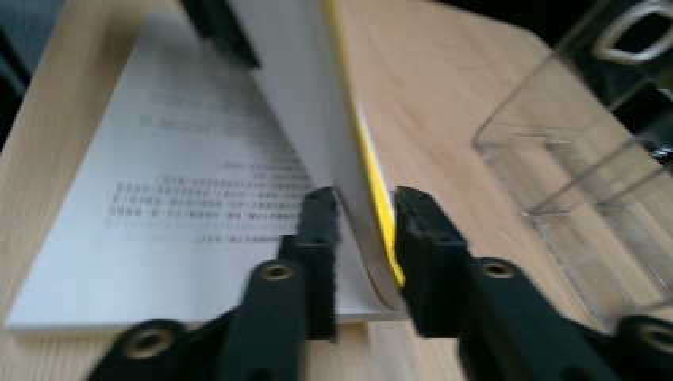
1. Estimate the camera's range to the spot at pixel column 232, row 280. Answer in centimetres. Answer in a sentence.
Relative to the camera, the spot at pixel column 232, row 280 sits at a depth of 14.3 cm.
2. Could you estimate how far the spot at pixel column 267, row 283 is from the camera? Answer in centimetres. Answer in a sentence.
The spot at pixel column 267, row 283 is at a depth of 6.5 cm.
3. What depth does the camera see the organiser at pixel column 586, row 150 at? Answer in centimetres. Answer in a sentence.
The distance from the camera to the organiser at pixel column 586, row 150 is 36.5 cm.
